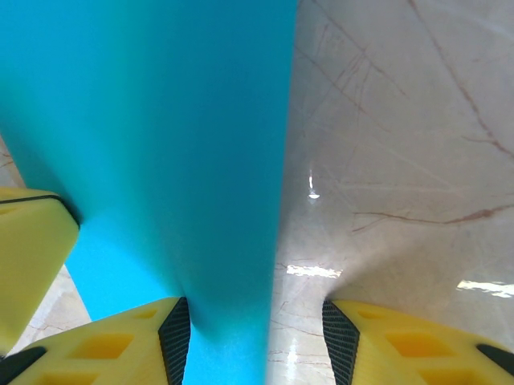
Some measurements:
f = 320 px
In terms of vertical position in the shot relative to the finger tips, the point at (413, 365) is further down.
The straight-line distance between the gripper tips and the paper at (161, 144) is 5.5 cm.
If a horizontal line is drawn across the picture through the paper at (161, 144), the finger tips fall below it.
